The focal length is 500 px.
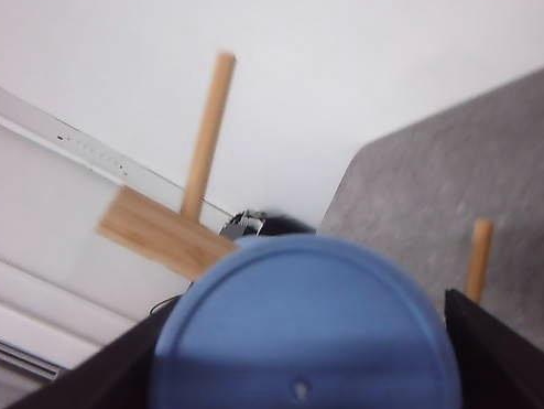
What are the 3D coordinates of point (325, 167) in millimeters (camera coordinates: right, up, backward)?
(124, 87, -1144)

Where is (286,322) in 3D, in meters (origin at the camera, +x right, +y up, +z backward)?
(0.003, -0.020, -0.087)

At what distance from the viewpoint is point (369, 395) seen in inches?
3.24

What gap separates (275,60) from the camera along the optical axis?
86.1cm

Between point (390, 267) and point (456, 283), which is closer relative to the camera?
point (390, 267)

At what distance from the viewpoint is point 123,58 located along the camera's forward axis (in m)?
1.15

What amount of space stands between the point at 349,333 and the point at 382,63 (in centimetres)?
69.9

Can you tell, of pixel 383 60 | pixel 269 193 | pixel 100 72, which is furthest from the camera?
pixel 269 193

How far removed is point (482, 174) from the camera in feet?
1.91

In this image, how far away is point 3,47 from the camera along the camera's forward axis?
147.7cm

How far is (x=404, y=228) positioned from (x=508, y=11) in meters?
0.30

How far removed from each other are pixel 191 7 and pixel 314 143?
37.7cm

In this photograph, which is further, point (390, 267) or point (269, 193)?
point (269, 193)

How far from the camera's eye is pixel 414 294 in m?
0.08

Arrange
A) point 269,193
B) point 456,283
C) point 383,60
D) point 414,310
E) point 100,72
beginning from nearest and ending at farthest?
point 414,310 < point 456,283 < point 383,60 < point 100,72 < point 269,193

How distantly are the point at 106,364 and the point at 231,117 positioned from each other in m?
1.09

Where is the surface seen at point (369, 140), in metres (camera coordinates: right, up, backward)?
(0.187, 0.123, -0.943)

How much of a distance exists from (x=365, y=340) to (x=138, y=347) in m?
0.04

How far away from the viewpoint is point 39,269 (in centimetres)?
196.1

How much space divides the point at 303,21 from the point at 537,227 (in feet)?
1.48

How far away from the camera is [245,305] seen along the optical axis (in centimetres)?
9.0

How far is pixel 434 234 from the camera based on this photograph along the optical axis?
612 millimetres
